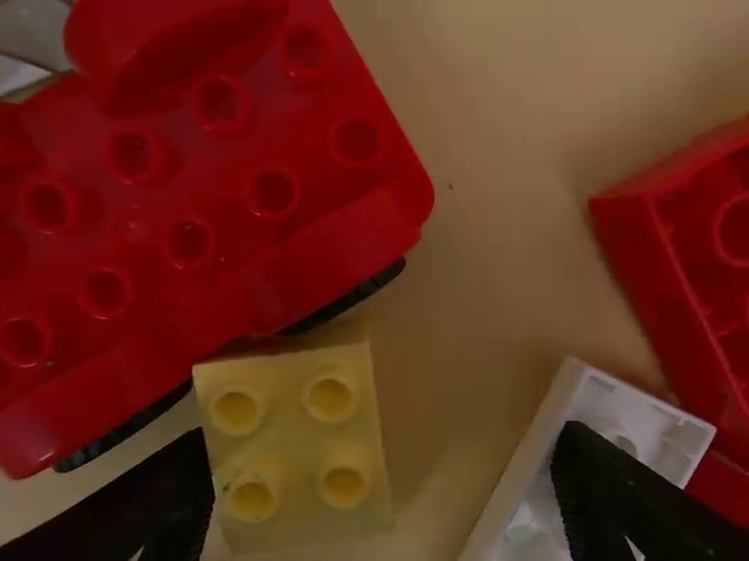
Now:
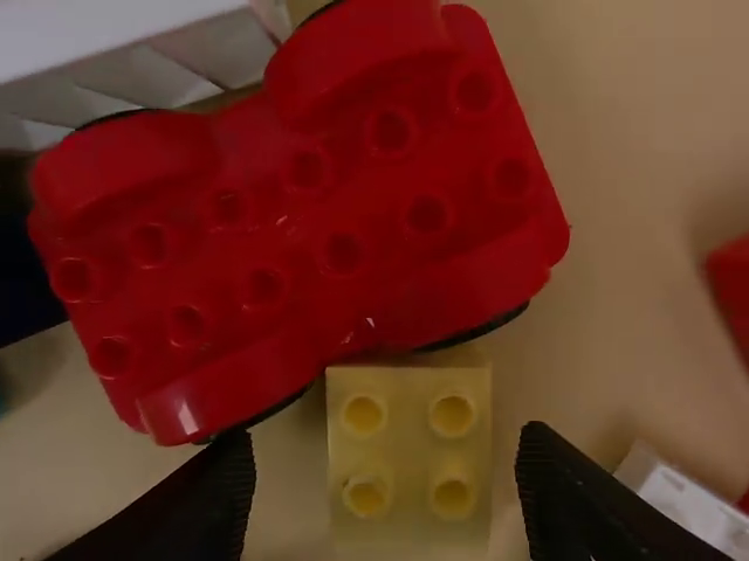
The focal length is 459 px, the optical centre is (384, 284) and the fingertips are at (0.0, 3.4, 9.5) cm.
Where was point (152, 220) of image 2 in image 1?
out of view
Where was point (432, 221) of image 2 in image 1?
[281, 197]
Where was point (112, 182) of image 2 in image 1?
out of view
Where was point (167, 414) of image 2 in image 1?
[11, 442]
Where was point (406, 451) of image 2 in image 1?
[288, 443]
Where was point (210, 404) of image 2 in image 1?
[59, 425]
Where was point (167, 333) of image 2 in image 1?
[4, 352]
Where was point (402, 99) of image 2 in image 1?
[228, 66]
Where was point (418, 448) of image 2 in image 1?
[300, 438]
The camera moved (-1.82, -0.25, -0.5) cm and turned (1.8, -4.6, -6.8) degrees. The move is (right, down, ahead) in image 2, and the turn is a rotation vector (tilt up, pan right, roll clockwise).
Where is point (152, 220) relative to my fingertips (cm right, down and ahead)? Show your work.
In image 1: out of view, so can't triangulate
Depth by eye: about 8.5 cm
Right of the camera = (x - centre x) * depth / focal length = (152 - 384) * 8.5 / 459 = -4.3 cm
Down from the camera = (y - centre y) * depth / focal length = (220 - 284) * 8.5 / 459 = -1.2 cm
From the fingertips = (right, down, depth) - fingertips = (-4.3, -1.2, 8.5) - (0.0, 3.4, 9.5) = (-4.3, -4.6, -1.0) cm
Is that point where the fingertips would close? no
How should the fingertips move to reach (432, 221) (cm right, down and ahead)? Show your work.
In image 1: (281, 197)
Lens distortion: small
Corrected for the turn = (281, 197) rotated by (-1.8, 4.6, 6.8) degrees = (329, 204)
Shift in x = 329 - 432 = -103 px
Pixels from centre = 329 - 384 = -55 px
Depth = (focal length * move right - pixels from centre * move ahead) / shift = (459 * (-1.82) - (-55) * (-0.5)) / (-103) = (-835.38 - 27.5) / (-103) = -862.88 / (-103) = 8.4 cm
Right of the camera = (x - centre x) * depth / focal length = (432 - 384) * 8.4 / 459 = 0.9 cm
Down from the camera = (y - centre y) * depth / focal length = (221 - 284) * 8.4 / 459 = -1.2 cm
From the fingertips = (right, down, depth) - fingertips = (0.9, -1.2, 8.4) - (0.0, 3.4, 9.5) = (0.9, -4.6, -1.1) cm
Is that point where the fingertips would close? no
